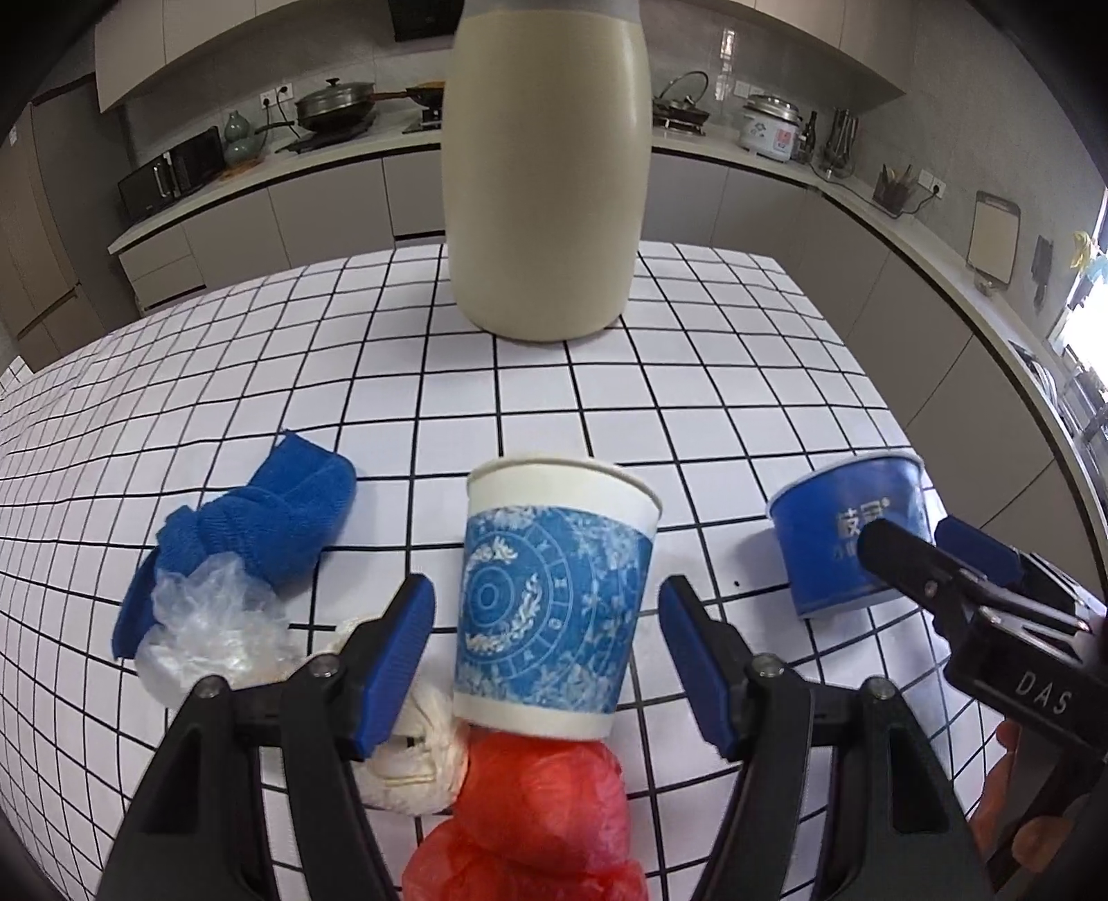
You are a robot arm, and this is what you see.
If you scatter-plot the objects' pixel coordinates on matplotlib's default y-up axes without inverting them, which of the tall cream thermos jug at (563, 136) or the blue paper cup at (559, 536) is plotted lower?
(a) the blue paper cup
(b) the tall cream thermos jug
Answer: (b)
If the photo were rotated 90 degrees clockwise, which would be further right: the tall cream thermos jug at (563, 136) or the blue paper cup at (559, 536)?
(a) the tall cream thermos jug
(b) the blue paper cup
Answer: (a)
